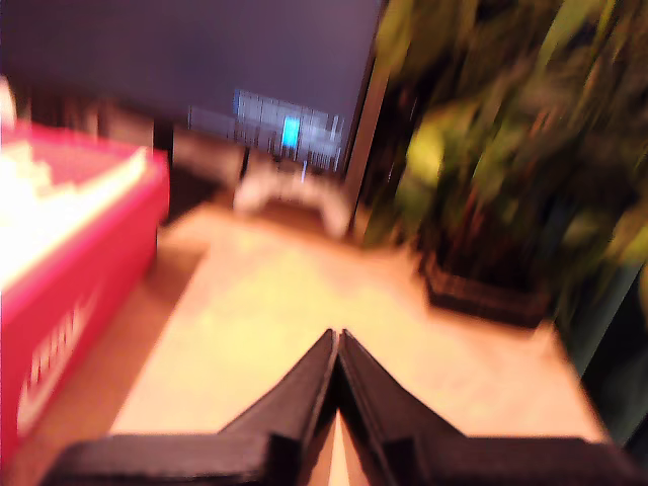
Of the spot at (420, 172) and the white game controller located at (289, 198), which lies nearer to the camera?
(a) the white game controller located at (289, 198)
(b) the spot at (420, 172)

b

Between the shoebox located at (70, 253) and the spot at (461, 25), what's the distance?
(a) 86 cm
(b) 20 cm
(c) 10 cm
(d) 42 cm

d

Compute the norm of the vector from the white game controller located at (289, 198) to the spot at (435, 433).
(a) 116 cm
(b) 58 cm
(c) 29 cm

b

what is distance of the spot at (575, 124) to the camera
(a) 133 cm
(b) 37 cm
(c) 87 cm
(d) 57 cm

b

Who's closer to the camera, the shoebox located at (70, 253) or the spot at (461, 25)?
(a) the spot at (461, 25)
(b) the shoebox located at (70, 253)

b

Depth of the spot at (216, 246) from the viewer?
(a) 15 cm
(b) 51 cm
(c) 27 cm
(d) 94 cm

b

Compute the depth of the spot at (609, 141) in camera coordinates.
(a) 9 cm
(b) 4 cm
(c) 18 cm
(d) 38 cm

d

